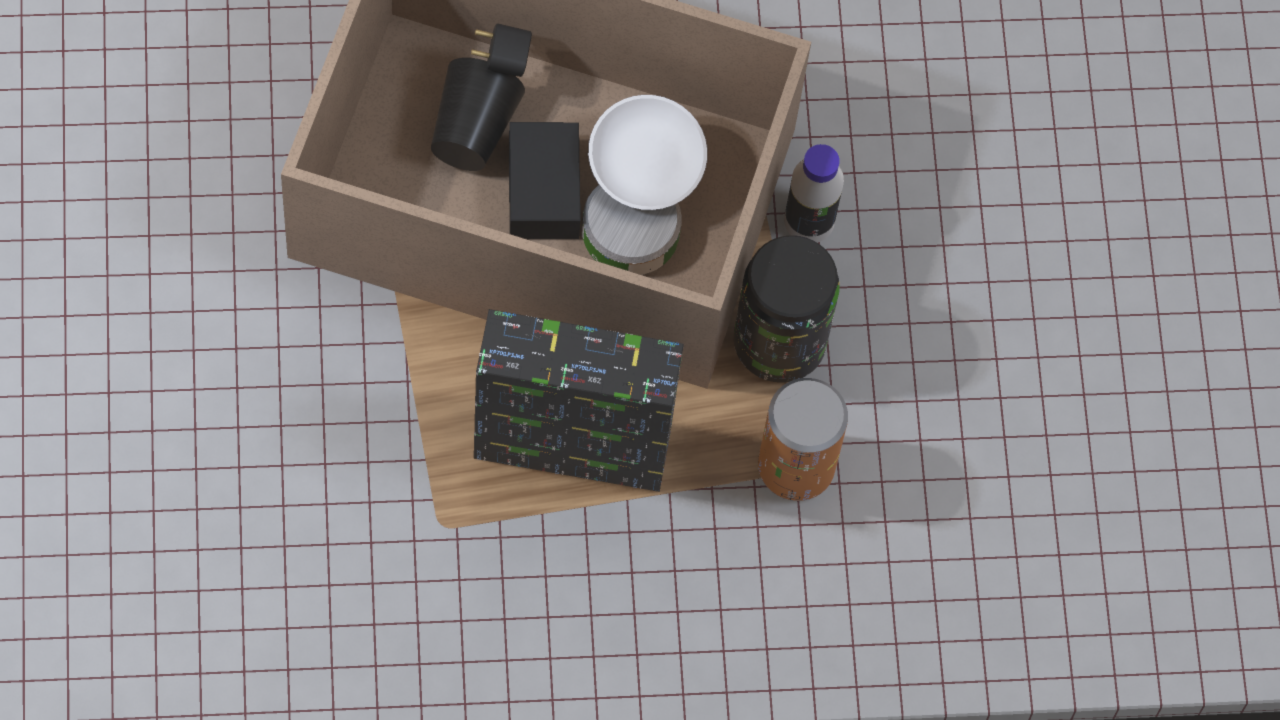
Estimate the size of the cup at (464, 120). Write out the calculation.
Physical span ~ 8.8 cm
Opposite edges: (444, 161), (491, 70)
Span in pixels = sqrt((491 - 444)**2 + (161 - 70)**2) = 102 px
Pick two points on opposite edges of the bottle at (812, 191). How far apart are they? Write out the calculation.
Physical span ~ 4.3 cm
Opposite edges: (790, 187), (840, 197)
Span in pixels = sqrt((840 - 790)**2 + (197 - 187)**2) = 51 px
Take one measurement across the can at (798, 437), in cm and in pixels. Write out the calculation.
Physical span ~ 6.4 cm
Opposite edges: (764, 429), (840, 448)
Span in pixels = sqrt((840 - 764)**2 + (448 - 429)**2) = 78 px
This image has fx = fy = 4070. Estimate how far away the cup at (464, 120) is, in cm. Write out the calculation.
Distance = focal length * physical span / span in pixels = 4070 * 8.8 / 102 = 351.1 cm
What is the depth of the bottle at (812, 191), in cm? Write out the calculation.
Distance = focal length * physical span / span in pixels = 4070 * 4.3 / 51 = 343.2 cm
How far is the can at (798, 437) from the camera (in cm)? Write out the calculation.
Distance = focal length * physical span / span in pixels = 4070 * 6.4 / 78 = 333.9 cm
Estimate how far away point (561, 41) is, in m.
3.547
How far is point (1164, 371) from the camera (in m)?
3.510
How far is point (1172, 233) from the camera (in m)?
3.561
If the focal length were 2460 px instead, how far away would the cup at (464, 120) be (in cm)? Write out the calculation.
Distance = focal length * physical span / span in pixels = 2460 * 8.8 / 102 = 212.2 cm
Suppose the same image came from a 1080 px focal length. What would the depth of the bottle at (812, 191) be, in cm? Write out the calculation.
Distance = focal length * physical span / span in pixels = 1080 * 4.3 / 51 = 91.1 cm
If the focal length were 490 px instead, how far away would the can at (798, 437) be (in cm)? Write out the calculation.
Distance = focal length * physical span / span in pixels = 490 * 6.4 / 78 = 40.2 cm
